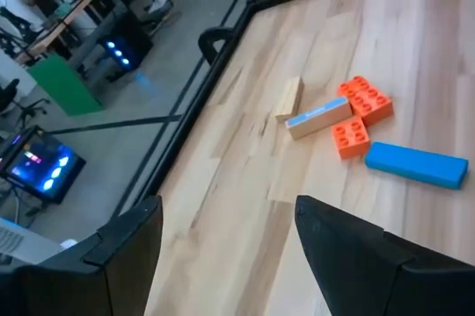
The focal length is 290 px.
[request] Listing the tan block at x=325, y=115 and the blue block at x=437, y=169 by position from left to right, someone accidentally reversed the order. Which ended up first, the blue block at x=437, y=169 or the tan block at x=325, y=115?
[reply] The blue block.
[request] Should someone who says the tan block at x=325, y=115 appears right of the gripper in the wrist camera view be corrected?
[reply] No.
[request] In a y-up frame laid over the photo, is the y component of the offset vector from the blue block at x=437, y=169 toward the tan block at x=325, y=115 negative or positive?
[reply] Positive.
